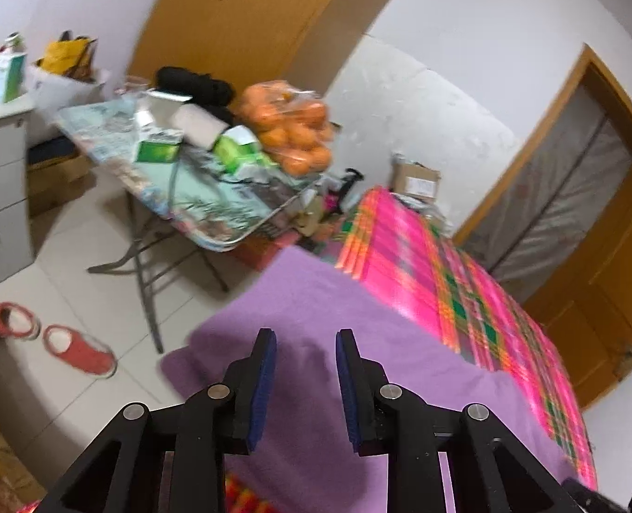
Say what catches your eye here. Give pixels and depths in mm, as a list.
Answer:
- tiled floor [79, 278]: 746 mm
- pink-and-green plaid bedcover [474, 295]: 454 mm
- folding table [200, 203]: 458 mm
- purple garment [409, 361]: 210 mm

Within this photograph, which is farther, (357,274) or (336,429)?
(357,274)

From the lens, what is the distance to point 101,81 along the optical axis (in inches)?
28.40

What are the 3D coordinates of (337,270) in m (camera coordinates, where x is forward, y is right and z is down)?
(0.236, 0.017, 0.012)

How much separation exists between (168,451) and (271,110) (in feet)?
2.354

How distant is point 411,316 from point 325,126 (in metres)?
0.627

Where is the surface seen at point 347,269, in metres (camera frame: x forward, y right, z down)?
(0.288, 0.032, 0.013)

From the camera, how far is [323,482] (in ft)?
0.351

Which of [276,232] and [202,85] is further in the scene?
[276,232]

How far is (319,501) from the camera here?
0.322ft

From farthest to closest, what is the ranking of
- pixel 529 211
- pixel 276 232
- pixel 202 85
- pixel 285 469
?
pixel 529 211, pixel 276 232, pixel 202 85, pixel 285 469

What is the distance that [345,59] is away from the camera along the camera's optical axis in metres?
1.169

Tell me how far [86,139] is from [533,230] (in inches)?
83.36

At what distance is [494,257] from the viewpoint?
1.600 m

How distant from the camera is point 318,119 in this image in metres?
0.692

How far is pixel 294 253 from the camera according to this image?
220 millimetres

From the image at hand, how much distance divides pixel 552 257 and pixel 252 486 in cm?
209.8

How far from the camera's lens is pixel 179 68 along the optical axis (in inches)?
21.74
